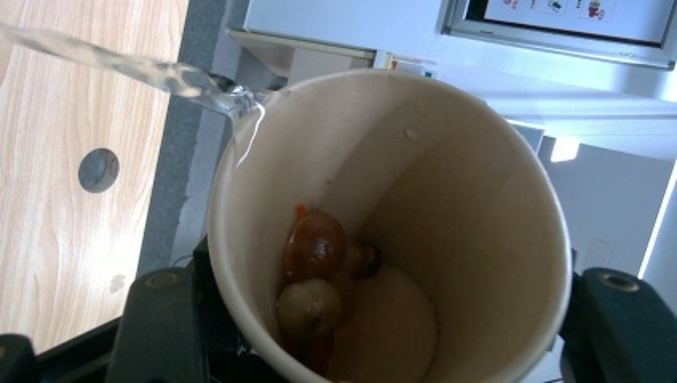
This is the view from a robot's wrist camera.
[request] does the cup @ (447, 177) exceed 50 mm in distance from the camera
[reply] yes
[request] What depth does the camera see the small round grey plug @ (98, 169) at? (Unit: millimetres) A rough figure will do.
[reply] 369
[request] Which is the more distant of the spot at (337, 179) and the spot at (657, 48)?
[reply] spot at (657, 48)
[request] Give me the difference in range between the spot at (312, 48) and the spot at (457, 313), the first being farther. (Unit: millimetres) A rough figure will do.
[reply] 1346
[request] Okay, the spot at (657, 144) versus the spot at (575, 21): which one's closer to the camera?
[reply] spot at (575, 21)
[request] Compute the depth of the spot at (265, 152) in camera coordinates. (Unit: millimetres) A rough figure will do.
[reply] 91
